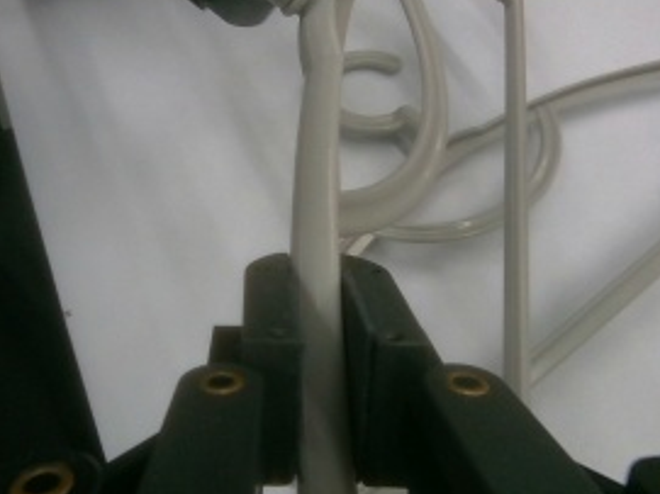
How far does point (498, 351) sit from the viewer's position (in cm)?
24.3

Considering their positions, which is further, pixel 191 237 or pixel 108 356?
pixel 191 237

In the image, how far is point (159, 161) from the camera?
0.270 metres

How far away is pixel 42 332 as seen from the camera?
0.293 metres

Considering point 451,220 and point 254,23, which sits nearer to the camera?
point 254,23

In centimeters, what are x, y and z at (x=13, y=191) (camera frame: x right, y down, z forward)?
(-22.0, -3.9, 34.4)

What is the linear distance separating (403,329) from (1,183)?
36.7 cm

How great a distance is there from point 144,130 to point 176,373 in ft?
0.441

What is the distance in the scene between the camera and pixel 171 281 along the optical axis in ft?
0.795

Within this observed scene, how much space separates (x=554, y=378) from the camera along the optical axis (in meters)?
0.240

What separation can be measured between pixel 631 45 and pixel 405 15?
130 mm

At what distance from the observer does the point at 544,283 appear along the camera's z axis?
10.23 inches

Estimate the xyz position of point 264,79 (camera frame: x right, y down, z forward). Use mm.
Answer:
(-38, -95, 299)

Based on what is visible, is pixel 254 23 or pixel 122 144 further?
pixel 122 144

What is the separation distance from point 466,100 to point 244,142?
12.4 centimetres

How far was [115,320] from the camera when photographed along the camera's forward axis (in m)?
0.231

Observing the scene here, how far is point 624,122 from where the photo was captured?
305 millimetres
